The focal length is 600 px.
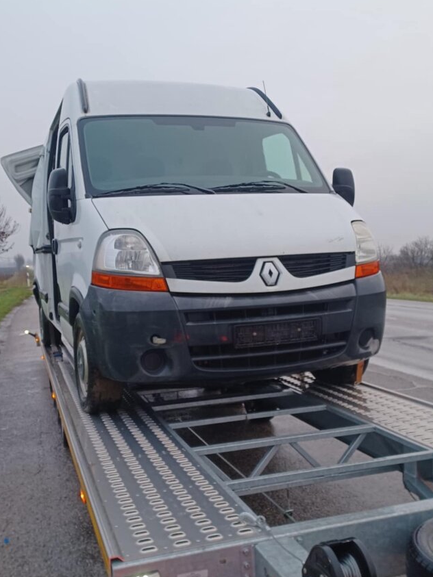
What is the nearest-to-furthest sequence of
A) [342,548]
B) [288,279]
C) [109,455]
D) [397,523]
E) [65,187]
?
[342,548] → [397,523] → [109,455] → [288,279] → [65,187]

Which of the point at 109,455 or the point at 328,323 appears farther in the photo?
the point at 328,323

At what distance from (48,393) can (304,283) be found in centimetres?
538

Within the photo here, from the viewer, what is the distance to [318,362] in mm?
3750

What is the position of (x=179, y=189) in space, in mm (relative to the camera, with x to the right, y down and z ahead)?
(-248, -667, 4061)

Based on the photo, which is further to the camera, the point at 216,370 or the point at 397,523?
the point at 216,370

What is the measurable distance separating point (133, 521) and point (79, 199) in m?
2.53

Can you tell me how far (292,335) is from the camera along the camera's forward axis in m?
3.61

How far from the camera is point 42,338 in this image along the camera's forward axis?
28.4 feet

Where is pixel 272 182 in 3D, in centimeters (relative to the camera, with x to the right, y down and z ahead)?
(41, -78, 446)

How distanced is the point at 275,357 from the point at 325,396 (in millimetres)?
801

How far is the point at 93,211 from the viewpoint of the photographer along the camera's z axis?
3.87m

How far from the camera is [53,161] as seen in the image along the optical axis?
5.91m

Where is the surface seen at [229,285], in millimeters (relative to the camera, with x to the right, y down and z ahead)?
(77, -19, 3495)

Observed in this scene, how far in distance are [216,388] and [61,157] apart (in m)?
2.44

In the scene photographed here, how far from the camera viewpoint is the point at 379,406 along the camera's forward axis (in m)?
3.96

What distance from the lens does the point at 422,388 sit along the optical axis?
7269mm

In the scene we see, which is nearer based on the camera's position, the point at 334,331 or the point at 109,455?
the point at 109,455

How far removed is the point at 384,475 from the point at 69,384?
2587mm

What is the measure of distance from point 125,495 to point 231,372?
118 cm

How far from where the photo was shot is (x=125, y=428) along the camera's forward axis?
3555mm

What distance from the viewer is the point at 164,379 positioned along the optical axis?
11.3 ft

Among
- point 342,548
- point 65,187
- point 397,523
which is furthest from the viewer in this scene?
point 65,187
